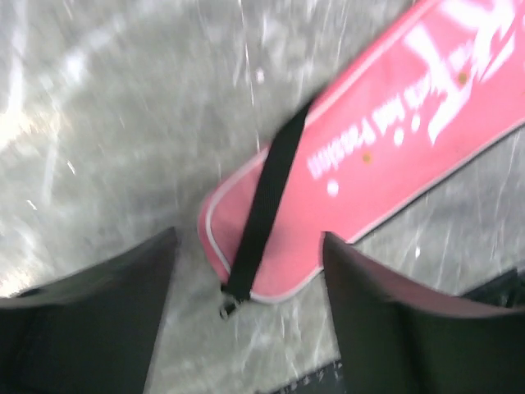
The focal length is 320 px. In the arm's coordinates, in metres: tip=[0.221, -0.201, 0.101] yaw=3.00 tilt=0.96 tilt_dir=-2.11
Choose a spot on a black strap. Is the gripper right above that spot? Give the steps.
Black strap: at (283, 148)
Where the gripper would land: (203, 223)
Offset right in the image: about 0.054 m
Offset up in the image: about 0.051 m
Image right, in the arm's axes = (cos(yaw), sin(yaw)) = (cos(3.00), sin(3.00)) = (-0.990, 0.141)
Image up, in the arm's axes = (-sin(yaw), cos(yaw)) = (-0.141, -0.990)
Move = offset right * image right + offset up * image up = 0.054 * (-0.990, 0.141) + 0.051 * (-0.141, -0.990) = (-0.061, -0.043) m
Target = tip + move = (0.221, -0.201) + (-0.061, -0.043) = (0.160, -0.244) m
Distance to move = sqrt((-0.061)^2 + (-0.043)^2) = 0.075 m
Lined up (within 0.02 m)? 0.075 >= 0.02, so no
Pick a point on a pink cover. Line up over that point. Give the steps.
Pink cover: at (435, 93)
Where the gripper would land: (203, 223)
Offset right in the image: about 0.209 m
Offset up in the image: about 0.111 m
Image right, in the arm's axes = (cos(yaw), sin(yaw)) = (cos(3.00), sin(3.00)) = (-0.990, 0.141)
Image up, in the arm's axes = (-sin(yaw), cos(yaw)) = (-0.141, -0.990)
Move = offset right * image right + offset up * image up = 0.209 * (-0.990, 0.141) + 0.111 * (-0.141, -0.990) = (-0.223, -0.080) m
Target = tip + move = (0.221, -0.201) + (-0.223, -0.080) = (-0.002, -0.281) m
Distance to move = sqrt((-0.223)^2 + (-0.080)^2) = 0.237 m
Lined up before the move (within 0.02 m)? 0.237 >= 0.02, so no
